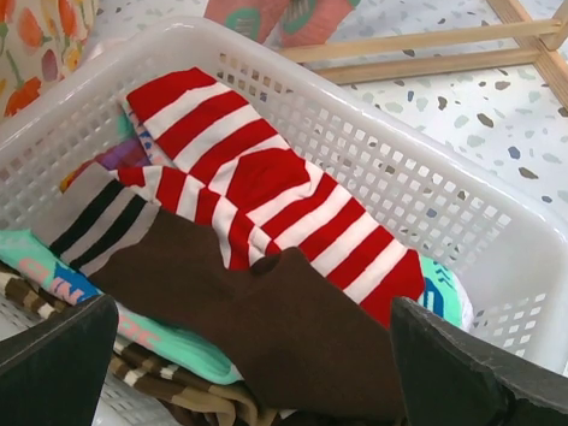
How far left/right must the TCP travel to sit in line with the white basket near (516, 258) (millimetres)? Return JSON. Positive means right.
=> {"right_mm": 172}
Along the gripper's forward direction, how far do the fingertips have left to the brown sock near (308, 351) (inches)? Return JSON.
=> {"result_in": 1.4}
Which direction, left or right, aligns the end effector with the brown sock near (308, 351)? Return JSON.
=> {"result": "right"}
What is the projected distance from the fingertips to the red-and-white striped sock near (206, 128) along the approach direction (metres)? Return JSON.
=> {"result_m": 0.202}
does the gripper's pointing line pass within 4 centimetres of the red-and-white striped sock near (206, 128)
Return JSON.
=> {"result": false}
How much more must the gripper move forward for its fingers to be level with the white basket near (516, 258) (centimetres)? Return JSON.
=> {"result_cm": 11.4}
